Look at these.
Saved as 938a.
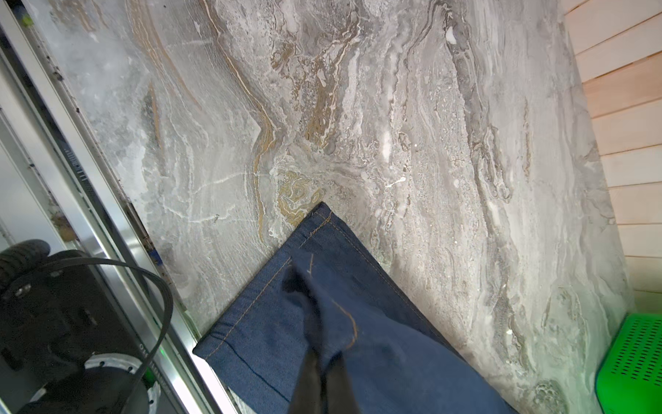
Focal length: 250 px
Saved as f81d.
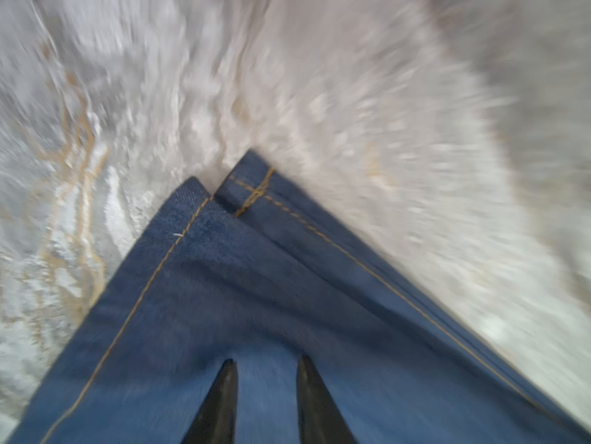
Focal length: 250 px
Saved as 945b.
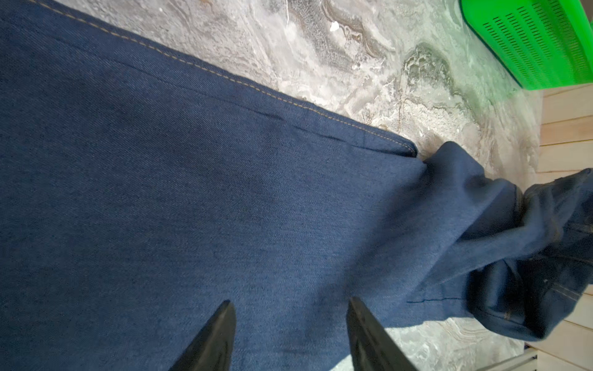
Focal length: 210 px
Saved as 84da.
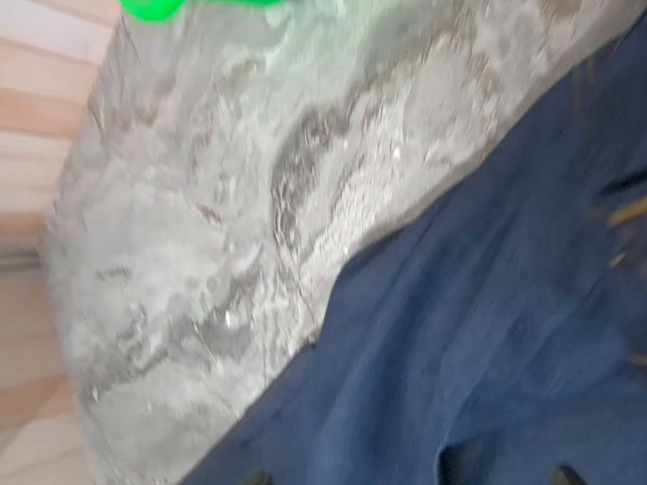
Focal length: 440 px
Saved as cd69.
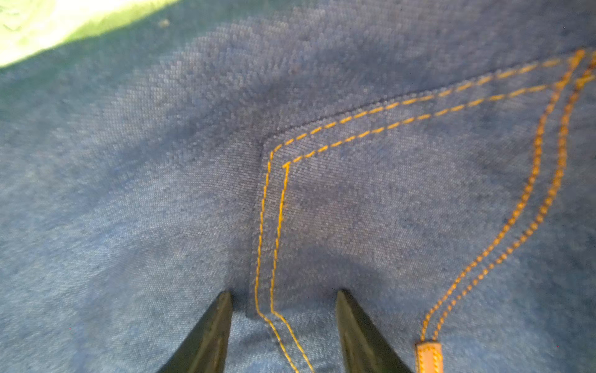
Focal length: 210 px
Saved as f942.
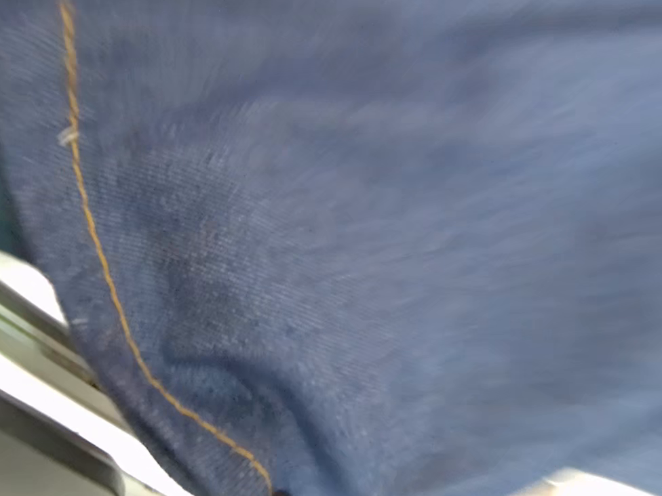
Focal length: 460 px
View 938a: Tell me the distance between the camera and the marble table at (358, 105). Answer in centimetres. 27.0 centimetres
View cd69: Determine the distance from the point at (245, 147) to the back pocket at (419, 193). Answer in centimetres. 7.2 centimetres
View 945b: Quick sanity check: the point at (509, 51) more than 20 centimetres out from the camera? Yep
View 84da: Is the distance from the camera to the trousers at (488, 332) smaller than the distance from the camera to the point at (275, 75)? Yep
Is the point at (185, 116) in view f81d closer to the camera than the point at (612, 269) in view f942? Yep
